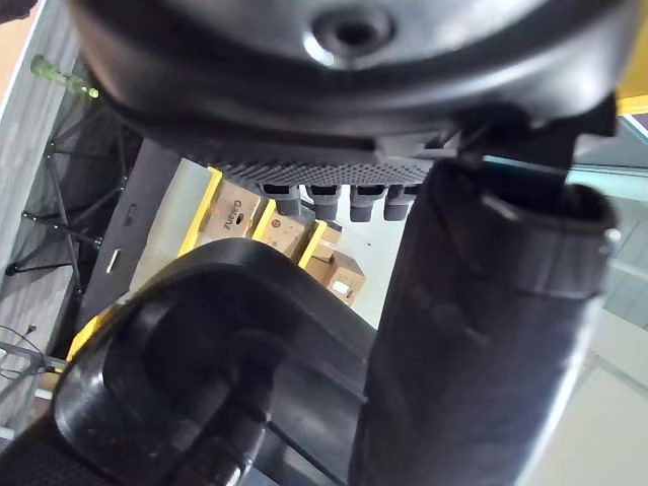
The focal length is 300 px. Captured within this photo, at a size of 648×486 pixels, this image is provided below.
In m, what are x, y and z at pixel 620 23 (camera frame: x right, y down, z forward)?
(0.037, -0.028, 0.037)

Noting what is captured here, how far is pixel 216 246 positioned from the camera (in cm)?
14.7

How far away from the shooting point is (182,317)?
13.0 centimetres

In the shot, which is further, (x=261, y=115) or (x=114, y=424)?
(x=114, y=424)

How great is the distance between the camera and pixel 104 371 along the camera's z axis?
11.7 cm

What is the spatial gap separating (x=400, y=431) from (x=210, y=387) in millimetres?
97

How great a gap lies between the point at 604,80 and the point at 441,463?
0.070 meters

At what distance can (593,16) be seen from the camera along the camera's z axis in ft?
0.127

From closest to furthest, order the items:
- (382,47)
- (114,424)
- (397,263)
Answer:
(382,47) < (397,263) < (114,424)

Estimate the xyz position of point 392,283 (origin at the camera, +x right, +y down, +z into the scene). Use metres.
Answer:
(0.014, 0.008, 0.061)

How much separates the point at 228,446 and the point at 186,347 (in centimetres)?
4.5

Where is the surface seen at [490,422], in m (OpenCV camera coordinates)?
(0.030, 0.032, 0.051)

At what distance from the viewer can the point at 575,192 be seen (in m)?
0.042

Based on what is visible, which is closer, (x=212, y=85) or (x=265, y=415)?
(x=212, y=85)

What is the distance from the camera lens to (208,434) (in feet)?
0.407

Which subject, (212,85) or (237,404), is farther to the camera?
(237,404)

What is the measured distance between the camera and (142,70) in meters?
0.045

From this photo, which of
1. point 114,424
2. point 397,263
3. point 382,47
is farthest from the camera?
point 114,424

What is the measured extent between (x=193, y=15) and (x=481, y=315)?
0.193 ft

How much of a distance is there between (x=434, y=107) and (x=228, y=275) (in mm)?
112

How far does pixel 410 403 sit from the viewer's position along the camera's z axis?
60 millimetres

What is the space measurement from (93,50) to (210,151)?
20 mm

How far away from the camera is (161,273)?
0.137m
